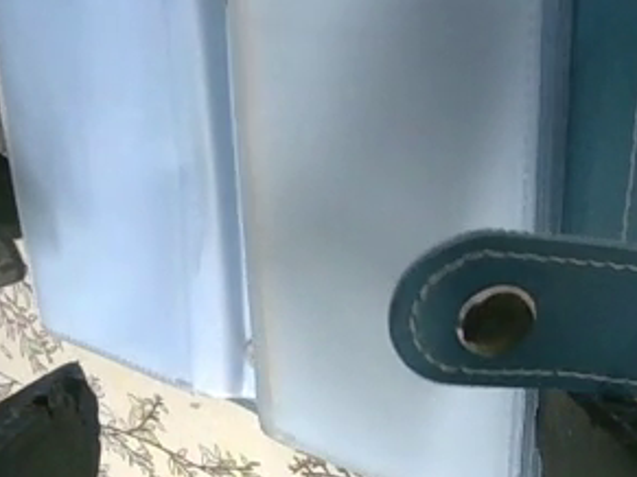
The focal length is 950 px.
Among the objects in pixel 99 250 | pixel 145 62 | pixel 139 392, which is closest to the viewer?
pixel 145 62

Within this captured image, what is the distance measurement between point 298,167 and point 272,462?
0.080m

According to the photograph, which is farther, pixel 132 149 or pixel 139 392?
pixel 139 392

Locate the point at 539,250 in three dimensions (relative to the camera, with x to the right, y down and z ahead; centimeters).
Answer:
(2.6, 0.1, 11.1)

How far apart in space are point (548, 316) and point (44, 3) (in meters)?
0.128

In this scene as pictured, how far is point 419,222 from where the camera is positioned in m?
0.148

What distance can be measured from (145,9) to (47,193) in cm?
5.7

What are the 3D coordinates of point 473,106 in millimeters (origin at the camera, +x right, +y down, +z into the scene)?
(22, -19, 136)

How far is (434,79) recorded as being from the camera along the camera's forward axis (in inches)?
5.44

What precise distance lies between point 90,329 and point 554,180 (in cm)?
12.6

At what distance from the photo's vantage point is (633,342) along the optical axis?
117 millimetres

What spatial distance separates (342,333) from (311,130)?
0.036 meters

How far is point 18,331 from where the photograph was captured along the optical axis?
26.9 centimetres

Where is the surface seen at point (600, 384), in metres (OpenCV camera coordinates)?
(0.036, 0.019, 0.120)

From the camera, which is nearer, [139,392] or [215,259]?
[215,259]

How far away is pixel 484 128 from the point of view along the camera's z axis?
13.5 centimetres

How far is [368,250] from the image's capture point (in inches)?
6.15

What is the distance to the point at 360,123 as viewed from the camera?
0.490ft

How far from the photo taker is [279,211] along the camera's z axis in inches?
6.55

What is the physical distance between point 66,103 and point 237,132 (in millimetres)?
50

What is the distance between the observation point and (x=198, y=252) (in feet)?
0.628

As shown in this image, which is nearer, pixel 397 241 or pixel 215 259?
pixel 397 241

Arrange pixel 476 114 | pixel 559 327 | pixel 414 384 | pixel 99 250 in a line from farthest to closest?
pixel 99 250 → pixel 414 384 → pixel 476 114 → pixel 559 327
